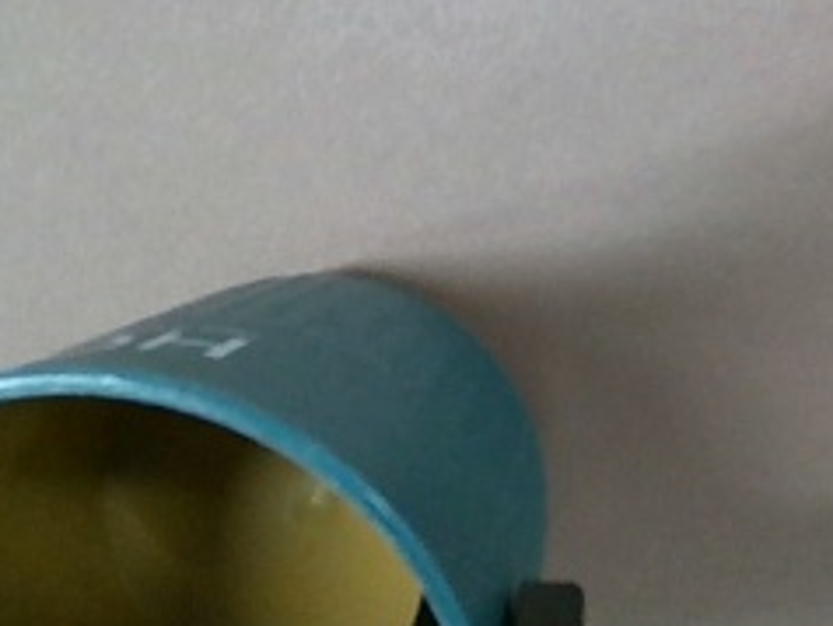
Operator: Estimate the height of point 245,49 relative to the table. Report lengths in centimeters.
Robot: 0.0 cm
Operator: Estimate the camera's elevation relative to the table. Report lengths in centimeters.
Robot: 21.1 cm
